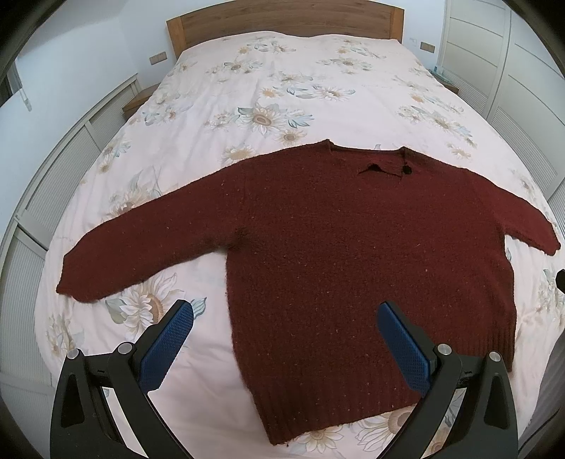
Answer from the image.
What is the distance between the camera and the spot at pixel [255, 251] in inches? 11.7 inches
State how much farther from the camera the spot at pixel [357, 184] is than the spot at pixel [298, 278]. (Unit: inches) 3.0 inches
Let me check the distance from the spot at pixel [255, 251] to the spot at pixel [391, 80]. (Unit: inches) 38.2 inches
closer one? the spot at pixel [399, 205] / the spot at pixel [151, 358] the spot at pixel [151, 358]
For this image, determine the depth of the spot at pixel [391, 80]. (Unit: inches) 27.2 inches
